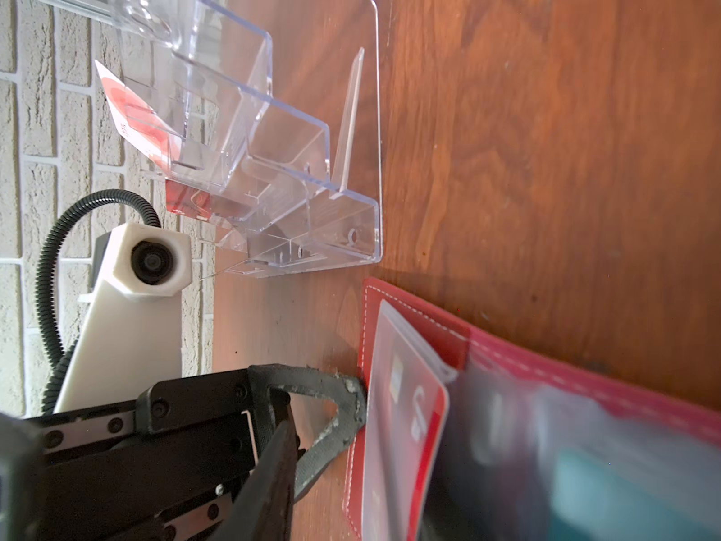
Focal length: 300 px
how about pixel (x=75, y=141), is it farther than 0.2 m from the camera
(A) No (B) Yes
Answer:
(B) Yes
